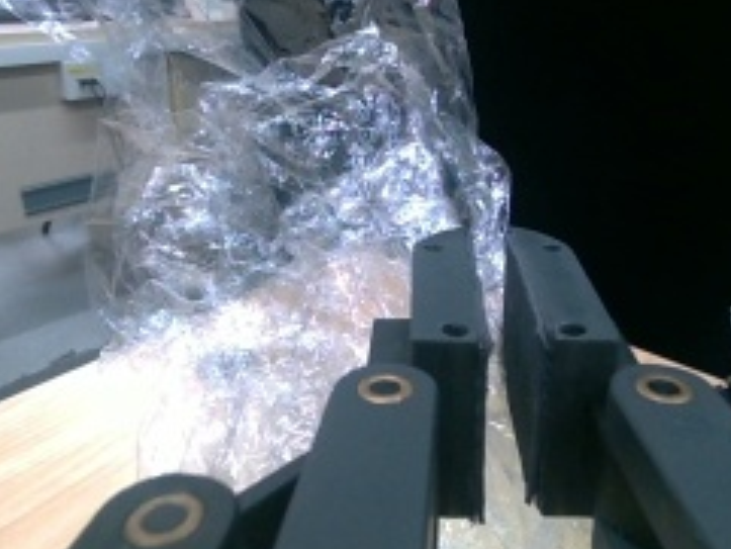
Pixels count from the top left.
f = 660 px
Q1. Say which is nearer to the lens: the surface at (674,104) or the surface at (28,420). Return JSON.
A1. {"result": "surface at (28,420)"}

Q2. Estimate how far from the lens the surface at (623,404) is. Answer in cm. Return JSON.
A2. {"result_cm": 7.0}

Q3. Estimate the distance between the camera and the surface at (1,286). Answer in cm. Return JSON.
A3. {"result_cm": 205.4}

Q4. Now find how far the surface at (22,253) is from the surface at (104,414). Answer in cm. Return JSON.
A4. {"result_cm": 199.9}

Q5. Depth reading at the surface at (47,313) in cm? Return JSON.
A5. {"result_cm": 191.3}

